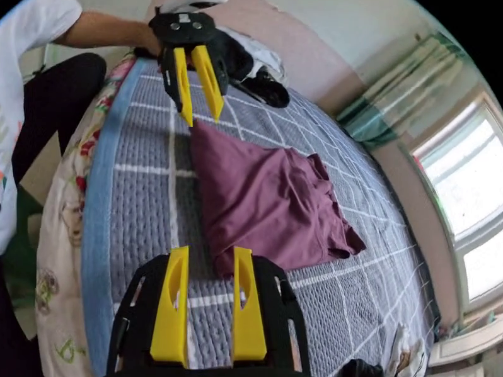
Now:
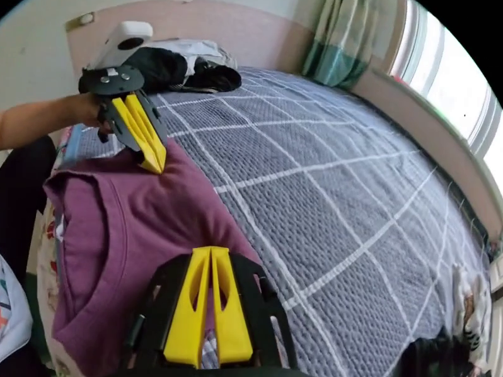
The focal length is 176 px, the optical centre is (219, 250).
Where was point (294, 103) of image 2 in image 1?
[320, 142]
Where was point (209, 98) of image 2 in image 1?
[258, 106]
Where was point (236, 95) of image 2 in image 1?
[279, 114]
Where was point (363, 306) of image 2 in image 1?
[324, 314]
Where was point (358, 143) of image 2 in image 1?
[356, 198]
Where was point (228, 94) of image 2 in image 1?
[273, 110]
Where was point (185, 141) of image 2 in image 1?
[232, 133]
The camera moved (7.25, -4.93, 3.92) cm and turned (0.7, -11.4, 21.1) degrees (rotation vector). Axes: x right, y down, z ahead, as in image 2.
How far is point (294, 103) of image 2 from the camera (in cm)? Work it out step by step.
Match in image 1: (320, 142)
Lens distortion: too large to triangulate
Depth ~ 52.2 cm
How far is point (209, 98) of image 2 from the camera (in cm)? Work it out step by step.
Match in image 1: (258, 106)
Lens distortion: too large to triangulate
Depth ~ 45.4 cm
